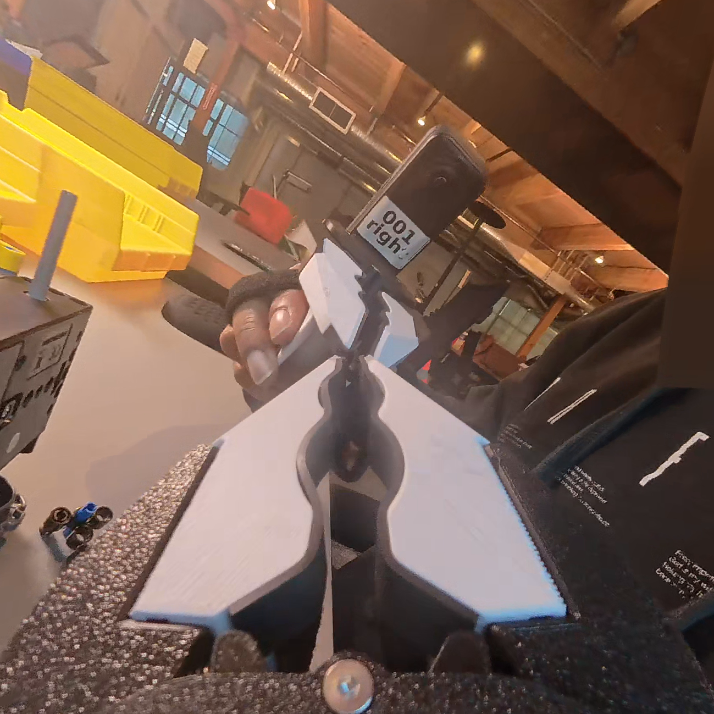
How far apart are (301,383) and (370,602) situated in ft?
0.62

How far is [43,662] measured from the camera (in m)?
0.05

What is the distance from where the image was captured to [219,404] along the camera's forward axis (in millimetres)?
381

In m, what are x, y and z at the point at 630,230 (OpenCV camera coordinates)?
(2.595, -1.160, 4.352)

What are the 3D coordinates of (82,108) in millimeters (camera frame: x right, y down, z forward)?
(-524, -464, 911)

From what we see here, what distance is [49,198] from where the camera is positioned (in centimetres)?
44.1

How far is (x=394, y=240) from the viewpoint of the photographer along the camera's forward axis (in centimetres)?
29.5

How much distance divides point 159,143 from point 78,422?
862mm

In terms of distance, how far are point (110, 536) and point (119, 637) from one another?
20 mm

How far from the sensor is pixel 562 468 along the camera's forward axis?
24.5 centimetres

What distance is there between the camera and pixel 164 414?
31.7cm

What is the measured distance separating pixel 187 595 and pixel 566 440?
0.25 meters

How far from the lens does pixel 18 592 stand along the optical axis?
0.491 ft

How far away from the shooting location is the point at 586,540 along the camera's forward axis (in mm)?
73

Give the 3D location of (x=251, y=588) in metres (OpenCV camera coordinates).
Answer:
(-0.016, 0.035, 0.063)

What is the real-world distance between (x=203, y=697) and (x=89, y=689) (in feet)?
0.05

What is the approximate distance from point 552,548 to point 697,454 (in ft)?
0.59

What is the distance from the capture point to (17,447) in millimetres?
153
